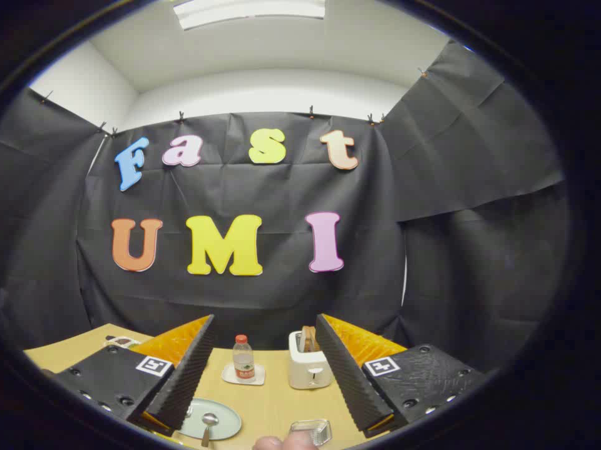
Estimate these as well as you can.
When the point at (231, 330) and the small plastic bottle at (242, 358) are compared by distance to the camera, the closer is the small plastic bottle at (242, 358).
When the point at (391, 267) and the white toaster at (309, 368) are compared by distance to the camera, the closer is the white toaster at (309, 368).
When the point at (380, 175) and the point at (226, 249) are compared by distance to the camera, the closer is the point at (226, 249).
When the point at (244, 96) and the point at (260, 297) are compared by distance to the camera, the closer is the point at (260, 297).
